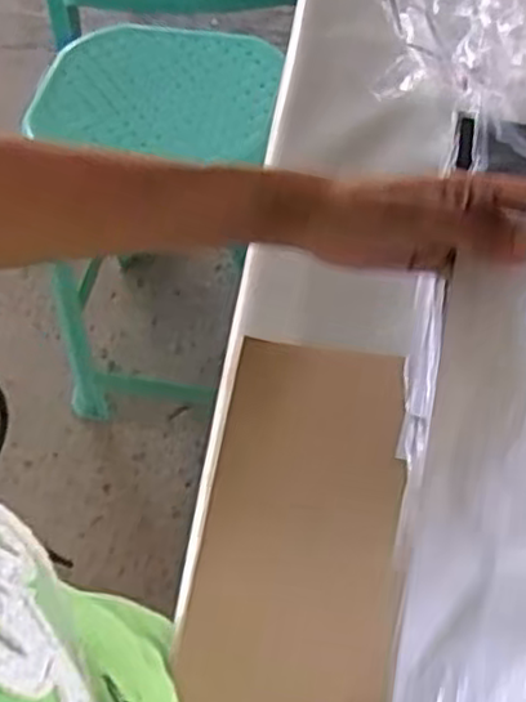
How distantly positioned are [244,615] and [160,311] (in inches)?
45.99

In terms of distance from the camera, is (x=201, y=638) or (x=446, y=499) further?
(x=201, y=638)

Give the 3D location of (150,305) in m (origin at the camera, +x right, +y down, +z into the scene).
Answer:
(-0.209, -0.091, 1.639)

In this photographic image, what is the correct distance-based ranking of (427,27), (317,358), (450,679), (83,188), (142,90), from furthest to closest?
(142,90), (427,27), (317,358), (83,188), (450,679)

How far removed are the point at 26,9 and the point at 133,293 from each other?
114.6 cm

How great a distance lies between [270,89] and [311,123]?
0.421 meters

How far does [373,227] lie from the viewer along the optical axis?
42.5 cm

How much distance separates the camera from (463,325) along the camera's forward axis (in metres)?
0.416

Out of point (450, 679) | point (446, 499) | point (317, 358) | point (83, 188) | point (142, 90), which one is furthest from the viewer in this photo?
point (142, 90)

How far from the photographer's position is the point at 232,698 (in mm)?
475

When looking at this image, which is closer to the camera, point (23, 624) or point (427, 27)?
point (23, 624)

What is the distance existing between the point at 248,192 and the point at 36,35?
211.3cm

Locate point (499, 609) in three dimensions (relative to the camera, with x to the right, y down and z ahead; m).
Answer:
(0.090, 0.096, 0.330)

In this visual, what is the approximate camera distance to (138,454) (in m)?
1.541

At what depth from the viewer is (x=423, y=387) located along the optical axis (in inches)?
18.93

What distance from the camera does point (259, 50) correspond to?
1093 millimetres

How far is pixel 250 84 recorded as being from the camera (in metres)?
1.065

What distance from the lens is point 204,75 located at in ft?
3.548

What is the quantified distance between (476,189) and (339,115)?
26.3cm

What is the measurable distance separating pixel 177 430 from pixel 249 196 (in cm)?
114.8

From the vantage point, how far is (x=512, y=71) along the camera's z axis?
0.591m

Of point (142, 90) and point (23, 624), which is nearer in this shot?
point (23, 624)

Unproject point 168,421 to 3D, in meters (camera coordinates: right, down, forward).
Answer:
(-0.161, 0.116, 1.559)
